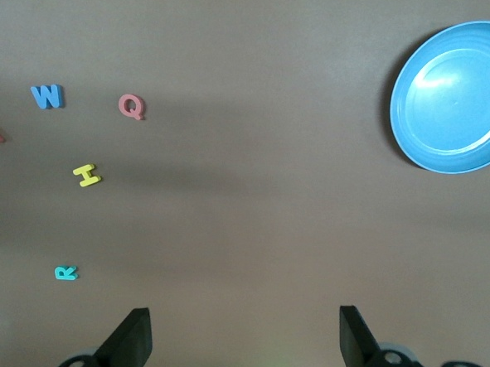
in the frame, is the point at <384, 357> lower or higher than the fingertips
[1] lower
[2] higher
[1]
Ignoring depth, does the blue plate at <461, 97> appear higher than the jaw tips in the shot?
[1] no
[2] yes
[2]
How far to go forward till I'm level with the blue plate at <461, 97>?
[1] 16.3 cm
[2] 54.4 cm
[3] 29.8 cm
[3]
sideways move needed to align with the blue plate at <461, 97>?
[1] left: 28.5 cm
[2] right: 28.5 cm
[2]
